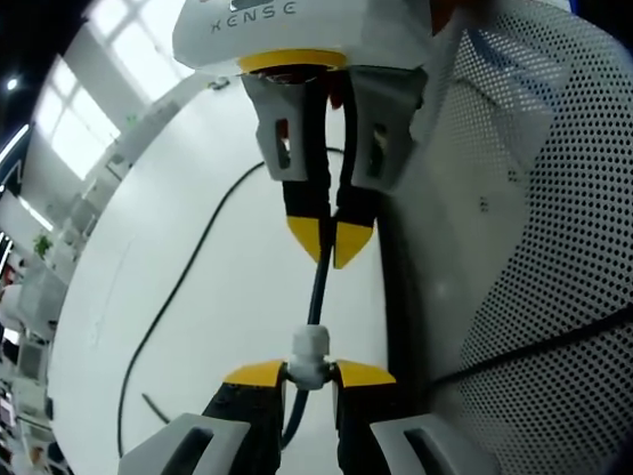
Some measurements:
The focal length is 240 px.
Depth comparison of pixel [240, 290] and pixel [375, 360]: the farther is pixel [240, 290].
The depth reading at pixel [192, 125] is 87 cm.
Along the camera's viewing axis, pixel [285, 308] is 23 cm out.
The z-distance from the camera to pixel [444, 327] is 17 cm.
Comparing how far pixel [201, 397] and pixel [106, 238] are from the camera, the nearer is pixel [201, 397].
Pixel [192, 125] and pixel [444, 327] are 111 cm apart.
